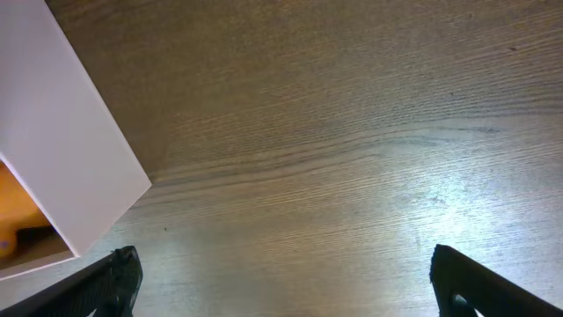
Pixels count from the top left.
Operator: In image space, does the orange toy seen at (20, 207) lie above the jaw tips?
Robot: Yes.
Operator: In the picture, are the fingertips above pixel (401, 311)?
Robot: Yes.
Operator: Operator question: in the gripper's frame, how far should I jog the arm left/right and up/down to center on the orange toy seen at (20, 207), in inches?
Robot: It's 8.5 inches left and 2.5 inches down in the gripper's frame.
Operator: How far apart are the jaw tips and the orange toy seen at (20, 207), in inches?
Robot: Around 10.0 inches, I'd say.
